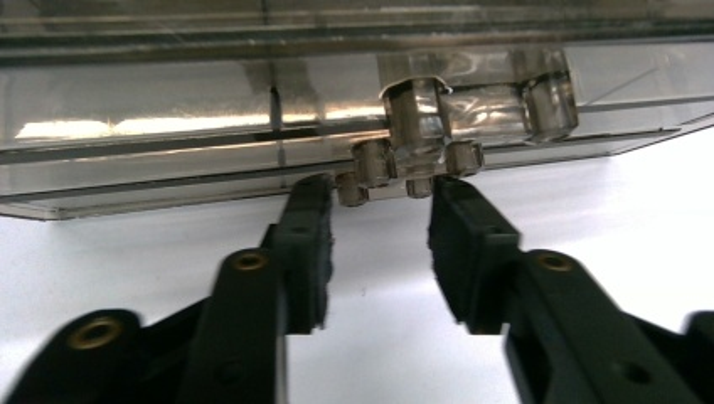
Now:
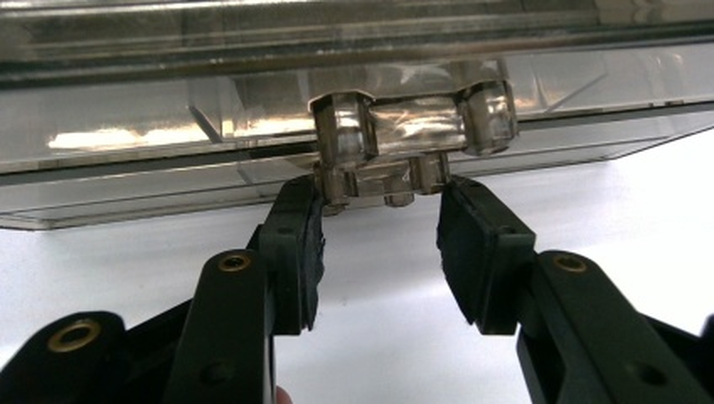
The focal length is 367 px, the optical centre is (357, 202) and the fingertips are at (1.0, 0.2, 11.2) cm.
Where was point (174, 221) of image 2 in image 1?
[191, 211]
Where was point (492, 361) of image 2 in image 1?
[480, 360]
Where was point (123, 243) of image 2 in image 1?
[138, 234]
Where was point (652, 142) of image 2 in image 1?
[655, 138]
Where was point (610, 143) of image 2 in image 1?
[619, 138]
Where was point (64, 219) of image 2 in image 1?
[78, 209]
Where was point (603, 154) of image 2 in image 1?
[607, 149]
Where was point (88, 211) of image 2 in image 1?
[104, 200]
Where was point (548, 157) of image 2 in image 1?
[555, 152]
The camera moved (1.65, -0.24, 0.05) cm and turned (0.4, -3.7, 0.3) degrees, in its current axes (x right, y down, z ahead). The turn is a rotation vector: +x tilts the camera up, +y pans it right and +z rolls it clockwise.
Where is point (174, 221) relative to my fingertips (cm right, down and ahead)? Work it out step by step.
In image 1: (191, 211)
Lens distortion: small
Corrected for the turn = (191, 211) rotated by (-0.4, 3.7, -0.3) degrees = (219, 214)
Disparity in x = 219 - 174 = 45 px
Pixels from centre = 219 - 357 = -138 px
Depth = (focal length * move right - pixels from centre * move ahead) / disparity = (367 * 1.65 - (-138) * 0.05) / 45 = (605.55 - (-6.9)) / 45 = 612.45 / 45 = 13.6 cm
Right of the camera = (x - centre x) * depth / focal length = (174 - 357) * 13.6 / 367 = -6.8 cm
Down from the camera = (y - centre y) * depth / focal length = (221 - 202) * 13.6 / 367 = 0.7 cm
From the fingertips = (right, down, depth) - fingertips = (-6.8, 0.7, 13.6) - (1.0, 0.2, 11.2) = (-7.8, 0.5, 2.4) cm
Between the fingers? no
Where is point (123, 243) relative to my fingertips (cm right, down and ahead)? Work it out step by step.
In image 1: (138, 234)
Lens distortion: small
Corrected for the turn = (138, 234) rotated by (-0.4, 3.7, -0.3) degrees = (169, 236)
Disparity in x = 169 - 123 = 46 px
Pixels from centre = 169 - 357 = -188 px
Depth = (focal length * move right - pixels from centre * move ahead) / disparity = (367 * 1.65 - (-188) * 0.05) / 46 = (605.55 - (-9.4)) / 46 = 614.95 / 46 = 13.4 cm
Right of the camera = (x - centre x) * depth / focal length = (123 - 357) * 13.4 / 367 = -8.5 cm
Down from the camera = (y - centre y) * depth / focal length = (243 - 202) * 13.4 / 367 = 1.5 cm
From the fingertips = (right, down, depth) - fingertips = (-8.5, 1.5, 13.4) - (1.0, 0.2, 11.2) = (-9.5, 1.3, 2.2) cm
Between the fingers? no
